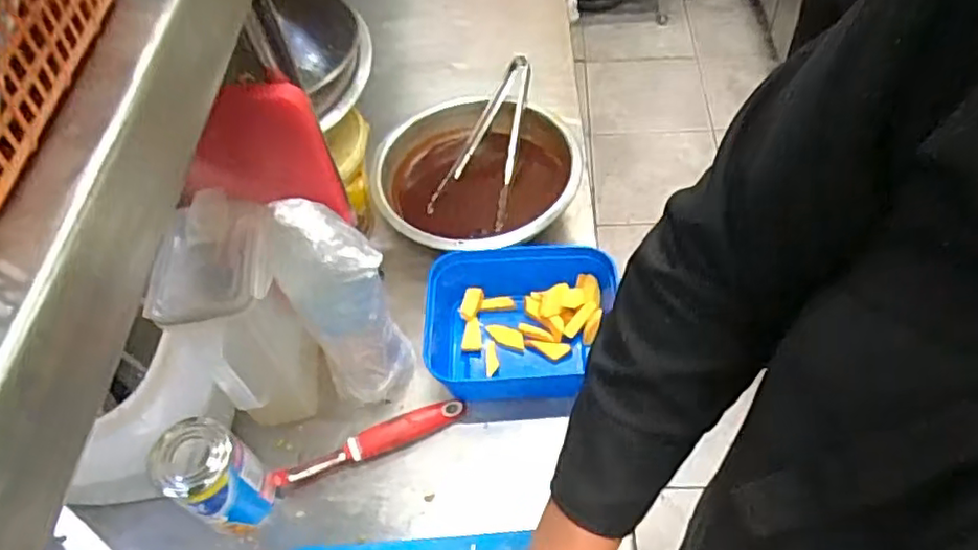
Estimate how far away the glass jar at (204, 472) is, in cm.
61.7
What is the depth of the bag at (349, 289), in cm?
63.5
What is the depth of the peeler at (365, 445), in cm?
68.0
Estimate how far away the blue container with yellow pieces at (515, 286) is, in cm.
72.4
